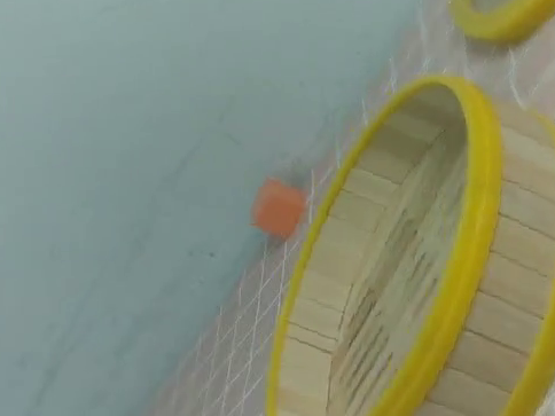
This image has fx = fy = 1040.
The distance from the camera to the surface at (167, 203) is 94.4 centimeters.
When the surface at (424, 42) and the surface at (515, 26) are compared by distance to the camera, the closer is the surface at (515, 26).
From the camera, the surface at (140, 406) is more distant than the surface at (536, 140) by 59.8 centimeters.
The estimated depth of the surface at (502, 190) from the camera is 46.3 centimeters.
